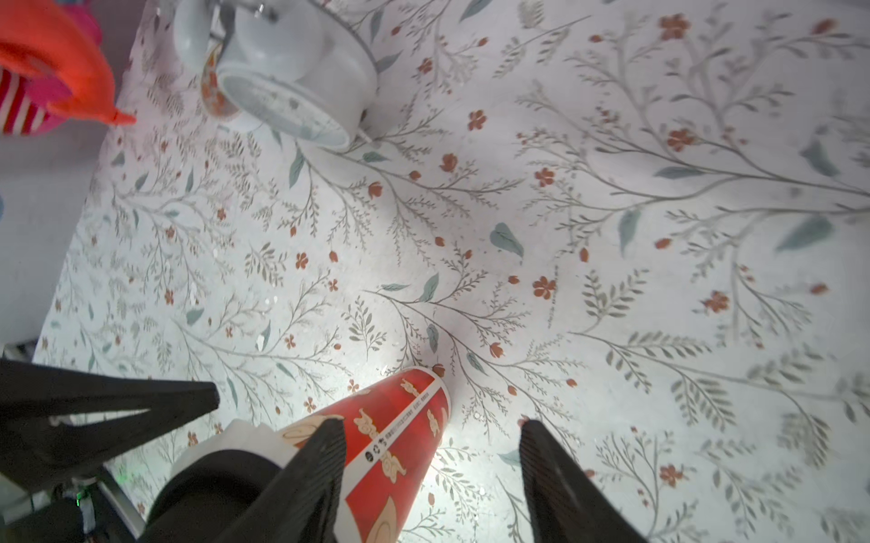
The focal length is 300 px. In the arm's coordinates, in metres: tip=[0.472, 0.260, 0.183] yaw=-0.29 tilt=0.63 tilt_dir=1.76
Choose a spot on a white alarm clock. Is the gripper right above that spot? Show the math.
White alarm clock: pixel (292, 88)
Spot straight below the gripper: (496, 350)
Error right in the image ≈ -0.119 m
Error up in the image ≈ 0.168 m
Image right, in the arm's axes = (cos(yaw), sin(yaw)) = (cos(-0.29), sin(-0.29)) = (0.958, -0.286)
Image up, in the arm's axes = (-sin(yaw), cos(yaw)) = (0.286, 0.958)
Move = error right * image right + error up * image up = -0.119 * (0.958, -0.286) + 0.168 * (0.286, 0.958) = (-0.066, 0.195) m
Target = tip + move = (0.472, 0.260) + (-0.066, 0.195) = (0.406, 0.455) m
Distance to move = sqrt((-0.066)^2 + 0.195^2) = 0.206 m
Lined up (within 0.02 m)? 0.206 >= 0.02, so no
